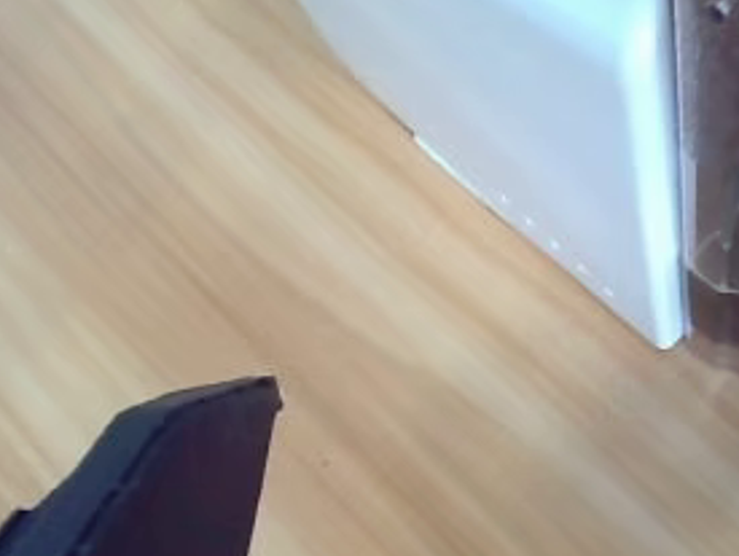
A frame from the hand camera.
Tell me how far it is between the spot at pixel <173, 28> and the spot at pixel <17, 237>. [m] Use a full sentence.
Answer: The straight-line distance between the spot at pixel <173, 28> and the spot at pixel <17, 237> is 0.108 m.
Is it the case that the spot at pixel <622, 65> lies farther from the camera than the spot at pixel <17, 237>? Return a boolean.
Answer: false
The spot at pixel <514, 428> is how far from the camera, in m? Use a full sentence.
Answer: Looking through the camera, the spot at pixel <514, 428> is about 0.259 m away.
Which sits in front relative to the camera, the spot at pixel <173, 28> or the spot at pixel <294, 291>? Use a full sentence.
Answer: Of the spot at pixel <173, 28> and the spot at pixel <294, 291>, the one in front from the camera's view is the spot at pixel <294, 291>.
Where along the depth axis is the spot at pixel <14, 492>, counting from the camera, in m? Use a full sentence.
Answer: The spot at pixel <14, 492> has a depth from the camera of 0.321 m.
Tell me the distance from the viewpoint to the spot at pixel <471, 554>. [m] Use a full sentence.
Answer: The depth at the spot at pixel <471, 554> is 0.248 m.
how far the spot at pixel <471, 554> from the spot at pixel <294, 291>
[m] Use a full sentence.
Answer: Between the spot at pixel <471, 554> and the spot at pixel <294, 291>, the distance is 0.119 m.
